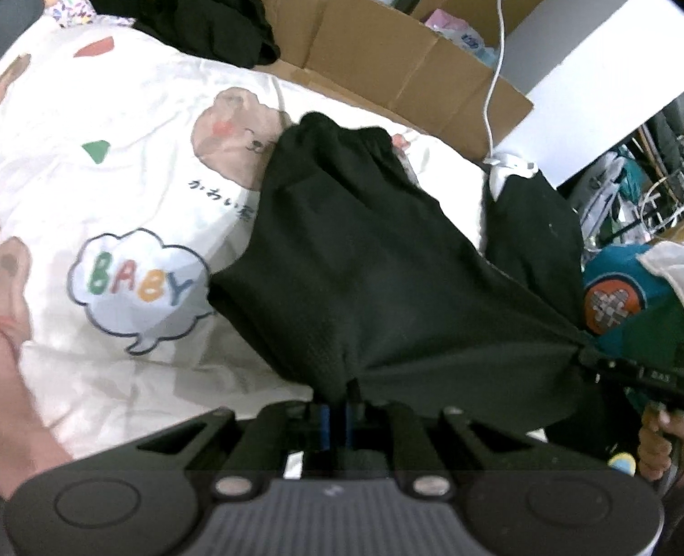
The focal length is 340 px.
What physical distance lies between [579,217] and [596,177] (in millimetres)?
118

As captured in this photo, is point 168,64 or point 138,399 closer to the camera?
point 138,399

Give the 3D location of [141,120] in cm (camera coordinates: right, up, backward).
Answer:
(-29.4, 24.2, -39.6)

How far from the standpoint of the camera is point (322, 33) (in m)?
0.547

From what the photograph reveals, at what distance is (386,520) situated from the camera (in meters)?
0.047

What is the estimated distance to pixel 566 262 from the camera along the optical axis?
542 millimetres

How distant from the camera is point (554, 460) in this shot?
59mm

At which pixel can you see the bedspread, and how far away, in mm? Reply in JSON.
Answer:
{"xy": [123, 137], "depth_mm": 373}

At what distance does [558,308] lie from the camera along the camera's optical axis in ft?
1.735

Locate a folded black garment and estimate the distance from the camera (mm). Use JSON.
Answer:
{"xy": [536, 223], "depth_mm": 557}

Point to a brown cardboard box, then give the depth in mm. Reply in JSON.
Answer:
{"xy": [381, 55], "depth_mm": 560}

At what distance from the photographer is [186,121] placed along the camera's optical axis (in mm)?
426

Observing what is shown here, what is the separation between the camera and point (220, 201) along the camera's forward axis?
15.52 inches

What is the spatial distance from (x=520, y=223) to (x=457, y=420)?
22.56 inches

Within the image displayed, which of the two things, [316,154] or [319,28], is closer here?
[316,154]

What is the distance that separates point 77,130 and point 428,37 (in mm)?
611

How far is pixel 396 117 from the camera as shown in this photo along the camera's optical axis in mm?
658

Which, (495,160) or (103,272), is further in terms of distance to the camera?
(495,160)

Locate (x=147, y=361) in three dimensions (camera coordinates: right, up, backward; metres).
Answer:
(-0.192, -0.080, -0.285)

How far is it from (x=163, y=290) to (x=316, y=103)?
0.422 meters
